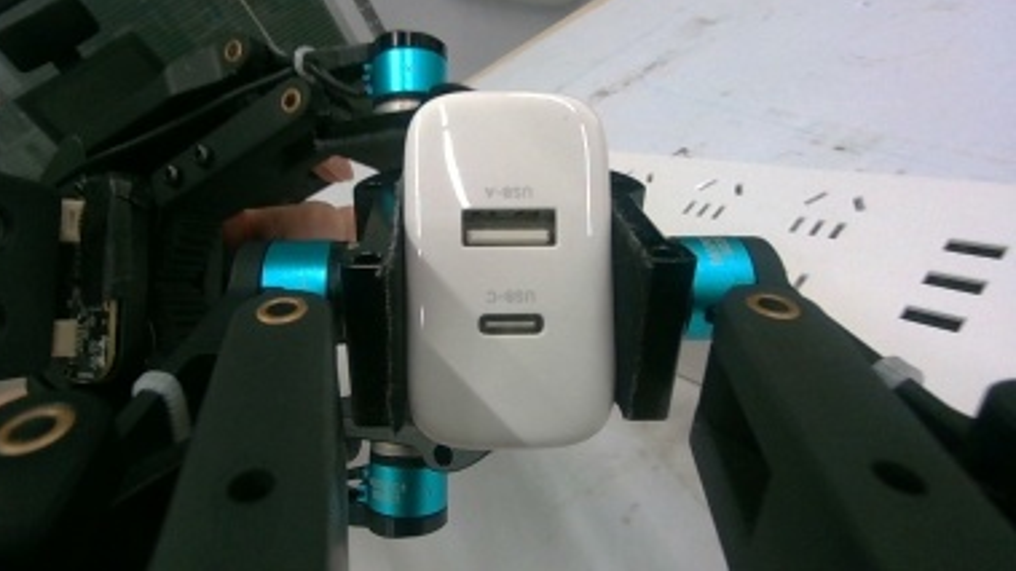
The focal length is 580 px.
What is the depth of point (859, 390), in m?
0.062
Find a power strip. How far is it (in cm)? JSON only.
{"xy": [896, 242], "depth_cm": 17.4}
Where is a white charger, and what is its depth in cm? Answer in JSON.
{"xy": [505, 148], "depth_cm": 9.6}
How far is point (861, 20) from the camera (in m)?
0.333
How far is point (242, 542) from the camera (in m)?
0.046
